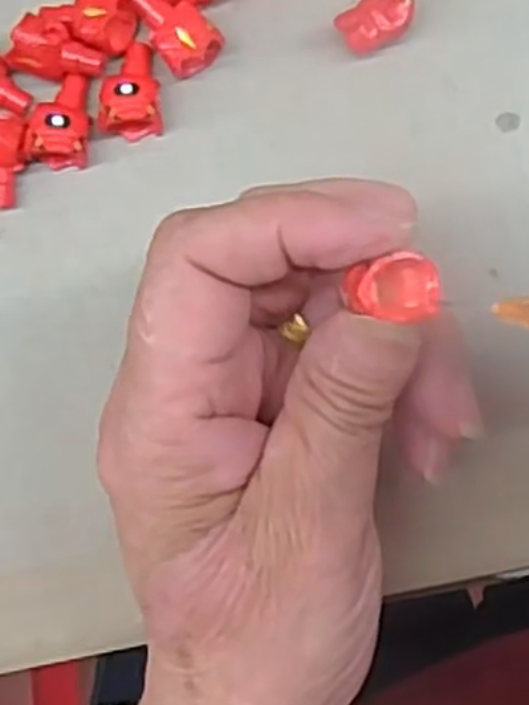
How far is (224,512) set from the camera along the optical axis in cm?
18.8

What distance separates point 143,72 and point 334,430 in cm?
12.0

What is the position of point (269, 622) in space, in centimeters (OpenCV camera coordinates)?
(0.1, 5.1, 18.8)

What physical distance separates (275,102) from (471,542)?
0.129 m

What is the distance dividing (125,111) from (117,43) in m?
0.024

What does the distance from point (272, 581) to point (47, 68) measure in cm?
14.8

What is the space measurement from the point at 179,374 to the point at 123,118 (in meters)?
0.093

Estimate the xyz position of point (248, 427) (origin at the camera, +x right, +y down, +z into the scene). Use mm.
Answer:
(-3, 15, 195)

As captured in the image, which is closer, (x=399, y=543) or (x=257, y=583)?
(x=257, y=583)

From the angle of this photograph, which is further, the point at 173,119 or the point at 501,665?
the point at 501,665

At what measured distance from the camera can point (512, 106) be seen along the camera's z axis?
0.820 feet

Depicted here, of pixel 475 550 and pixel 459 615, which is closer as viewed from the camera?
pixel 475 550

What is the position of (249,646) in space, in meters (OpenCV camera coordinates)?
(-0.003, 0.056, 0.190)

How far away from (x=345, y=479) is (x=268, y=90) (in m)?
0.119

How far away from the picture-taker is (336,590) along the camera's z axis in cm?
18.9

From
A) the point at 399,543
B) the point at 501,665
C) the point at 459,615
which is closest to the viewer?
the point at 399,543

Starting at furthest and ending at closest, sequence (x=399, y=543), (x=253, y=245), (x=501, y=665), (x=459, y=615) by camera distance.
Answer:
(x=459, y=615), (x=501, y=665), (x=399, y=543), (x=253, y=245)

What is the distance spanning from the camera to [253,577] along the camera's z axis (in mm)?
186

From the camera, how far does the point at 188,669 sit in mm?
196

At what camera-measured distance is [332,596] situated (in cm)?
18.9

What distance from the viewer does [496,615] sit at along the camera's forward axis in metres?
0.340

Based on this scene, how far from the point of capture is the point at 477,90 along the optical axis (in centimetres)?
25.2

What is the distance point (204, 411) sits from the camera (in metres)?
0.186
